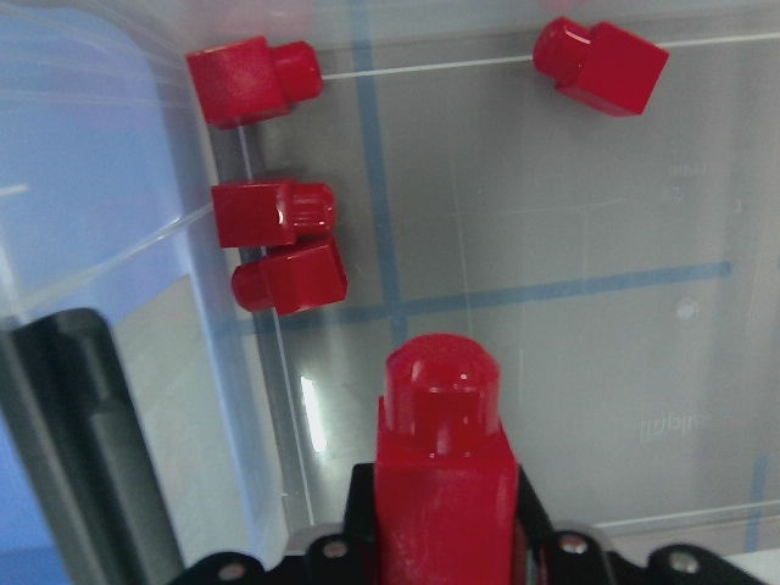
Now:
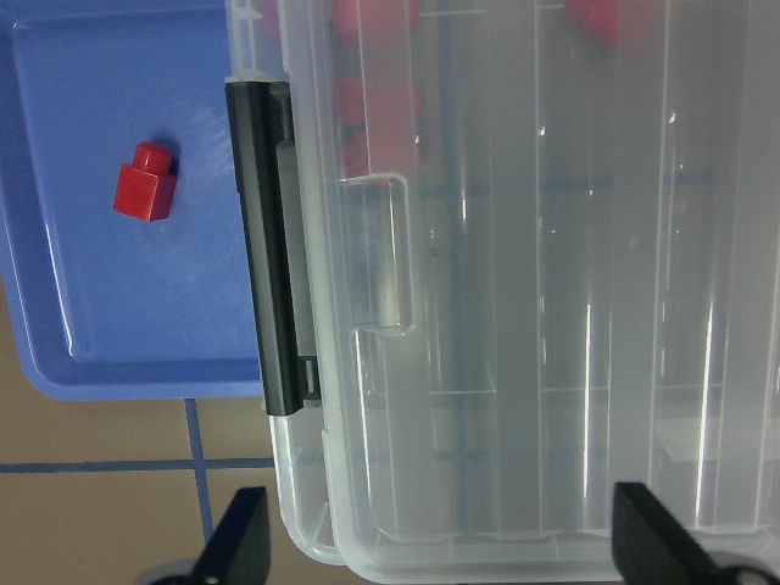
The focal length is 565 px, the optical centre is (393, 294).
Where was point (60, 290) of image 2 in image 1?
out of view
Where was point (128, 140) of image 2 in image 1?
out of view
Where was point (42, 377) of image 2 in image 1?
out of view
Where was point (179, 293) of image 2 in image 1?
hidden
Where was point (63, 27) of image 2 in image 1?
out of view
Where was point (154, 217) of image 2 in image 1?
out of view
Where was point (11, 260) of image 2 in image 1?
out of view
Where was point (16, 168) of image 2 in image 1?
out of view
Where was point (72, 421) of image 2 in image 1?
out of view
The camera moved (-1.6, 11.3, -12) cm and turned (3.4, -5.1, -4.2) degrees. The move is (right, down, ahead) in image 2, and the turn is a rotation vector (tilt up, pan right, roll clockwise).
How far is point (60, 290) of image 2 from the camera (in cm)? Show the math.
Match in image 1: out of view, so can't triangulate
Depth ~ 48.5 cm
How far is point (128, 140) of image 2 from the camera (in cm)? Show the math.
Match in image 1: out of view, so can't triangulate
Depth ~ 45.4 cm
